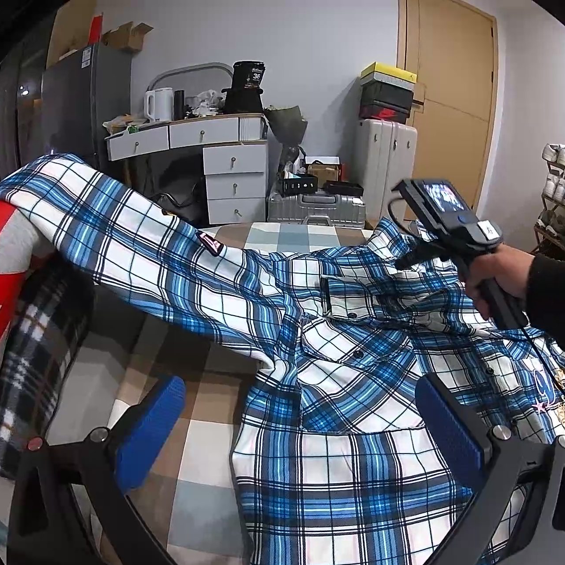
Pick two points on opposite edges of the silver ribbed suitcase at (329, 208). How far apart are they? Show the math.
Actual size ≈ 45.2 cm
Edge pixels: (268, 204), (365, 211)
Apparent size = √((365 − 268)² + (211 − 204)²) = 97 px
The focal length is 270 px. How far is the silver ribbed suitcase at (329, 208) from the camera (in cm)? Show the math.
Distance = focal length × actual size / apparent size = 270 × 45.2 / 97 = 125.8 cm
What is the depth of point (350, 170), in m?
1.509
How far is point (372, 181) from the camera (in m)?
1.290
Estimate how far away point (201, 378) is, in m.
0.259
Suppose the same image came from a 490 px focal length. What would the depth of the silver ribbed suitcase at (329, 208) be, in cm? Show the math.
Distance = focal length × actual size / apparent size = 490 × 45.2 / 97 = 228.3 cm
